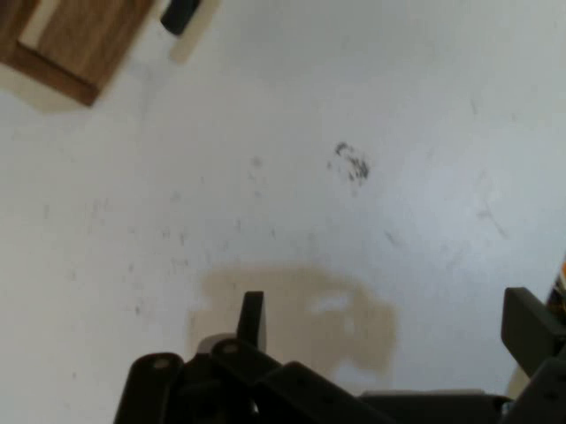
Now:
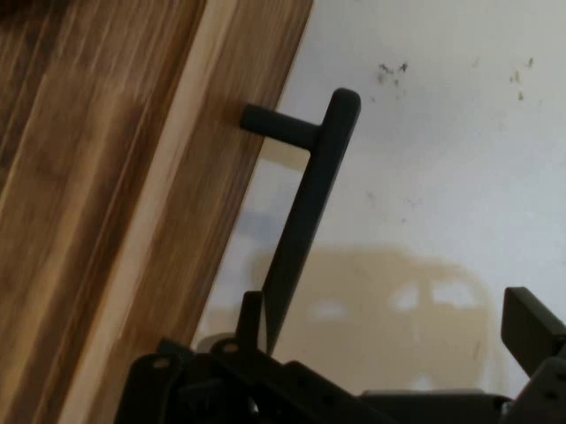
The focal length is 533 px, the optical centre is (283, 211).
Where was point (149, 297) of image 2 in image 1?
out of view
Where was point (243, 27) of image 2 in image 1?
out of view
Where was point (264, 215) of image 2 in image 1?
out of view
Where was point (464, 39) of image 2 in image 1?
out of view
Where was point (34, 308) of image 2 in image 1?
out of view
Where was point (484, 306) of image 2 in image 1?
[357, 17]
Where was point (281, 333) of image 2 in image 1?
[218, 19]
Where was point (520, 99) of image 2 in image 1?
out of view
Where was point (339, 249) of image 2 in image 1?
out of view
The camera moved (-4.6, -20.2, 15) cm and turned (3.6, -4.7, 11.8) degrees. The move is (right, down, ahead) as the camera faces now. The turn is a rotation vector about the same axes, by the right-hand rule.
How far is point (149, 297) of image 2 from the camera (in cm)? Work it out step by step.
In image 1: out of view, so can't triangulate
Depth by eye ≈ 24.5 cm
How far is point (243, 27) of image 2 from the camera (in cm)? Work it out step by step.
In image 1: out of view, so can't triangulate
Depth by eye ≈ 24.2 cm
